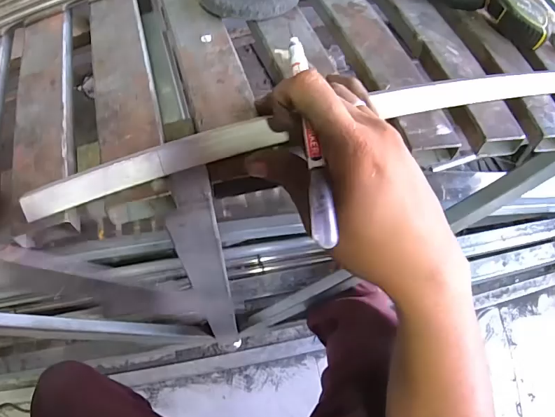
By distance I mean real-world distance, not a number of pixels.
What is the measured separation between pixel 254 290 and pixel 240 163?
70.0cm

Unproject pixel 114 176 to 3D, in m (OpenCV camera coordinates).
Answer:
(-0.110, -0.024, 0.281)

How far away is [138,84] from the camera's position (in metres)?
0.335

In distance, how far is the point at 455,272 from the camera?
263 mm

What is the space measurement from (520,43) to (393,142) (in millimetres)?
300

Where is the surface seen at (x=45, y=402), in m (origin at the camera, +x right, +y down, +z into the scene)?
(-0.351, 0.295, 0.544)

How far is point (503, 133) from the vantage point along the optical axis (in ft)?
1.106

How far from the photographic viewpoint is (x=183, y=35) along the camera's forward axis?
36.8 cm

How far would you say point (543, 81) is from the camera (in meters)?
0.366

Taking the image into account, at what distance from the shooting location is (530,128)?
0.356 metres

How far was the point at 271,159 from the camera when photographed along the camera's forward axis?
0.281 metres

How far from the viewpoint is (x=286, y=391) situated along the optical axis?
41.27 inches

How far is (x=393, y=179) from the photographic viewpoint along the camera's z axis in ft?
0.786

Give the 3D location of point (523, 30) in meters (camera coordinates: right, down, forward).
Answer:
(0.275, -0.201, 0.381)
